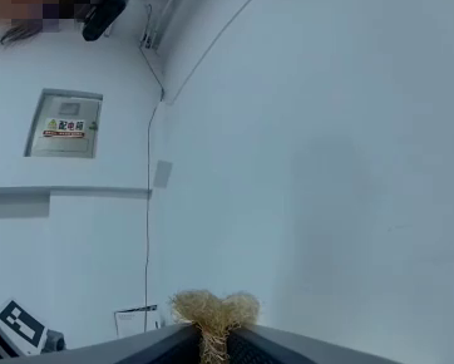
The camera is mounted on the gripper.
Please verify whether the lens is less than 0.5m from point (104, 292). No.
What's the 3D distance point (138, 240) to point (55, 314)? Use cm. The distance is about 69.6cm.
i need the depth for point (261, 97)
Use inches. 26.4in or so.
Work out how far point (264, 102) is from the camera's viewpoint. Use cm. I'd say 65.4cm.
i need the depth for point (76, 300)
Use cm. It's roughly 75.4cm from the lens.
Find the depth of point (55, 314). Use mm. Its depth is about 654mm.
